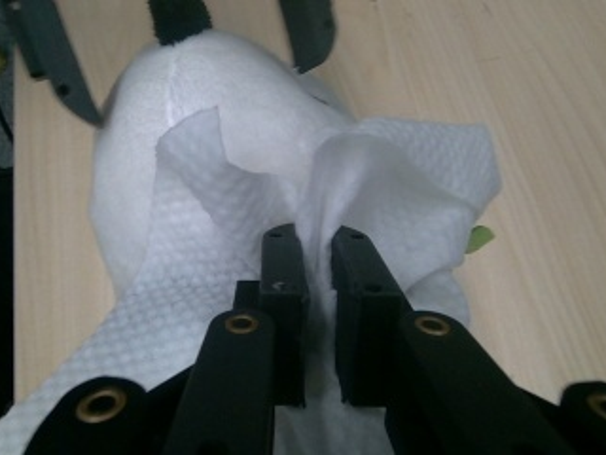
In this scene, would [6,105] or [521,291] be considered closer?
[521,291]

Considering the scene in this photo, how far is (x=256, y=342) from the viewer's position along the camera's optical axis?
6.4cm

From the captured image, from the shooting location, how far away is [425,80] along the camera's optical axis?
28.9 cm

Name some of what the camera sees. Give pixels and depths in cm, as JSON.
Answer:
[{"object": "wipe", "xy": [398, 179], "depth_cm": 11.5}]

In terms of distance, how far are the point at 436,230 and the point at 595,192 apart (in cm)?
20.2

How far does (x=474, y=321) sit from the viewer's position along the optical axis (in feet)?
0.773

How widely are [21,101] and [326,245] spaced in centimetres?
26.6

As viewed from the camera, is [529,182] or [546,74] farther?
[546,74]

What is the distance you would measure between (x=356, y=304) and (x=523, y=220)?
0.222 meters

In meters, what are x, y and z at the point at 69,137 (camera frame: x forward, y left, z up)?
(0.255, 0.151, 0.058)

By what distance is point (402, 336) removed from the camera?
6.8cm

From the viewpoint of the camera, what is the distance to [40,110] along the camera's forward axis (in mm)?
260

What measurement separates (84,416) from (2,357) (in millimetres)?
332

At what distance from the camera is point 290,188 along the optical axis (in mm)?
111

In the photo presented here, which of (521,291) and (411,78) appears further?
(411,78)

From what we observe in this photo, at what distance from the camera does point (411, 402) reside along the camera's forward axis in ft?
0.212

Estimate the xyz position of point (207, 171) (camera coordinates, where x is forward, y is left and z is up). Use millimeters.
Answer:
(102, 24, 14)

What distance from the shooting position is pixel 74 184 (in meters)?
0.244
